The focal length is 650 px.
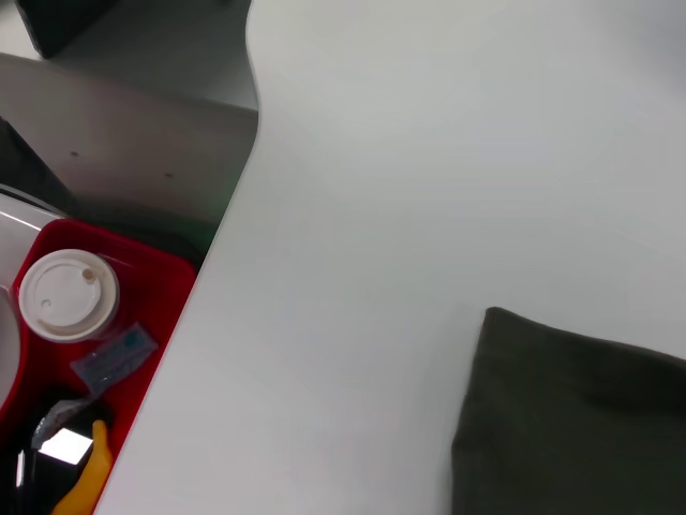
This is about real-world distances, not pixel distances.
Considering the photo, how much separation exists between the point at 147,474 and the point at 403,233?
0.131 metres

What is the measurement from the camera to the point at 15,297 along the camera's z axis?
24.89 inches

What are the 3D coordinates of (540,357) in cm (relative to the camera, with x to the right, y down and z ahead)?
(7.3, 3.7, 24.9)

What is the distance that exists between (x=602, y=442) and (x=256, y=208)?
0.157 m

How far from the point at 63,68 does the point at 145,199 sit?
22.2 cm

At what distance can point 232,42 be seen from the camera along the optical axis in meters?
0.508

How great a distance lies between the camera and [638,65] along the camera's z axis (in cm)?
29.2

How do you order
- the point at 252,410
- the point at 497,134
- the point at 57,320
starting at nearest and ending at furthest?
the point at 252,410 < the point at 497,134 < the point at 57,320

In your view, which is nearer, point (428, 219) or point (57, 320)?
point (428, 219)

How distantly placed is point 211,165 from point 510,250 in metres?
0.390

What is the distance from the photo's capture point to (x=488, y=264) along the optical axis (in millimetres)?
263

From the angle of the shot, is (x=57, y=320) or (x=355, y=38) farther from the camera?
(x=57, y=320)

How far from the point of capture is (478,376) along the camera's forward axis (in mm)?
247

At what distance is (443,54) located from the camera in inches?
11.21

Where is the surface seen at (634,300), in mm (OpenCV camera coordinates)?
(113, 16, 261)

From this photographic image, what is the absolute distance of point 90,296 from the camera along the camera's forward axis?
58.9 cm

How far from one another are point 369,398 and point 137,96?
1.190 feet

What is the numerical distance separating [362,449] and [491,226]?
0.103 metres

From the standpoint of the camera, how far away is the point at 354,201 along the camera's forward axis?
265 millimetres

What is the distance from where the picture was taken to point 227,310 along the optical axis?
0.245 meters

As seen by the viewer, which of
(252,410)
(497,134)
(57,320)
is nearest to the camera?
(252,410)

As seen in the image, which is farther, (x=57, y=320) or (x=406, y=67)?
(x=57, y=320)

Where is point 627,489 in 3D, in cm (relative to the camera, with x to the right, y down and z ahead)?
(10.0, 8.2, 23.5)
